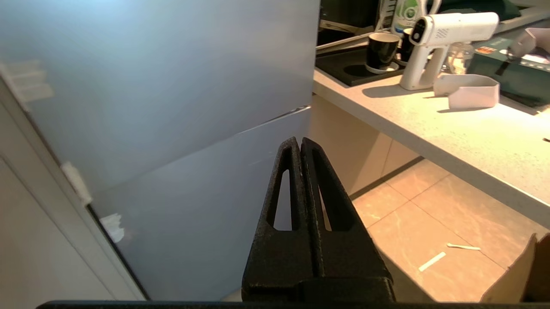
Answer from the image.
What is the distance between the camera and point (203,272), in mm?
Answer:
961mm
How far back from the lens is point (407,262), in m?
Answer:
1.293m
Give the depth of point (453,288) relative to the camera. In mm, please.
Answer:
1204mm
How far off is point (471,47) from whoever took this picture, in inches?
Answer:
28.3in
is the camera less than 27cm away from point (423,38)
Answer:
no
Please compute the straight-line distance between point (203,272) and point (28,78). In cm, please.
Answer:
76.1cm
